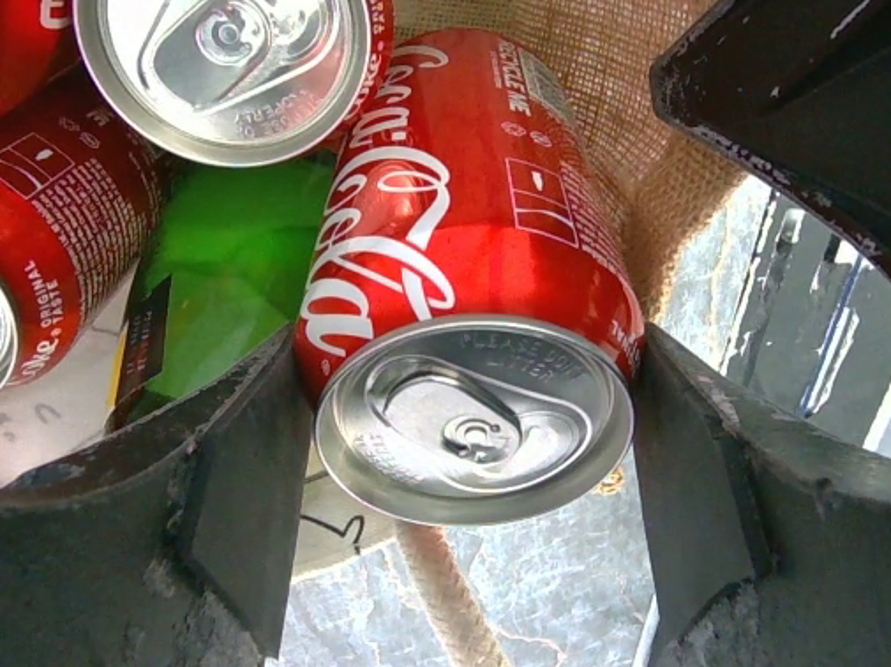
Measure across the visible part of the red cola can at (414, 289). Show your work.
Physical size ≈ 5.8 cm
Edges: (299, 317), (614, 242)
Size in the image = √((614 - 299)² + (317 - 242)²) = 324 px
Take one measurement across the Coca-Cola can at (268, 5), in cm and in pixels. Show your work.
Physical size ≈ 5.7 cm
Edges: (76, 5), (390, 5)
Size in the image = 390 - 76 = 314 px
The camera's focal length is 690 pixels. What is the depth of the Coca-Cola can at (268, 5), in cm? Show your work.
Depth = focal length · physical size / size in the image = 690 · 5.7 / 314 = 12.5 cm
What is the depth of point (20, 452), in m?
0.17
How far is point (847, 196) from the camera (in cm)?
9.7
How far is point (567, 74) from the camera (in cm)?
18.8
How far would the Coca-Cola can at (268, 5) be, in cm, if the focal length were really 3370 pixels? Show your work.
Depth = focal length · physical size / size in the image = 3370 · 5.7 / 314 = 61.2 cm
